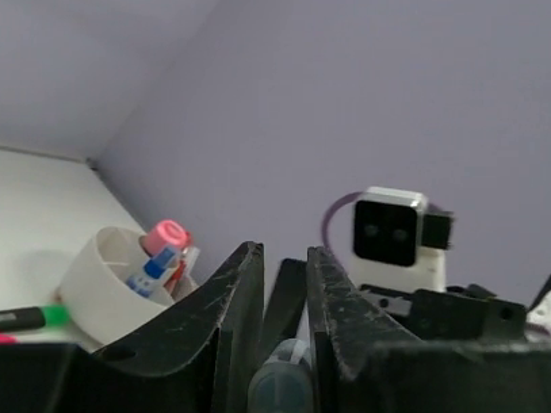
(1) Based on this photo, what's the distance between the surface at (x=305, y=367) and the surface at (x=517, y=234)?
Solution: That's roughly 771 millimeters.
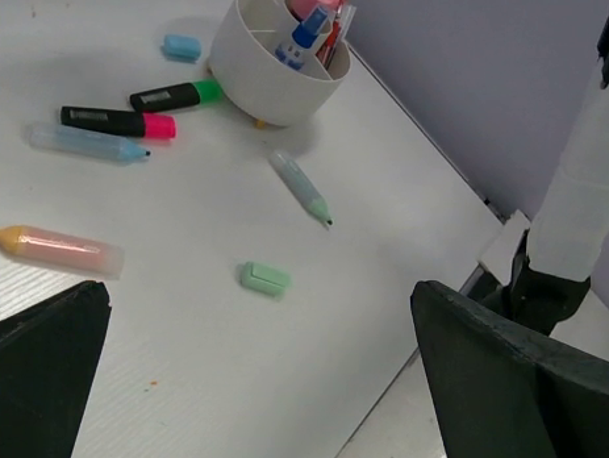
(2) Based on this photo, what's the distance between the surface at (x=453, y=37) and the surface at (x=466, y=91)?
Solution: That's roughly 83 millimeters.
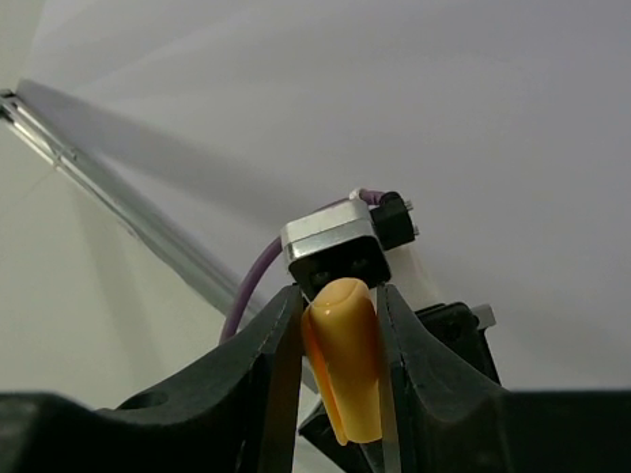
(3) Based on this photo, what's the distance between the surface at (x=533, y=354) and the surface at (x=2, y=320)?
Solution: That's roughly 859 millimeters.
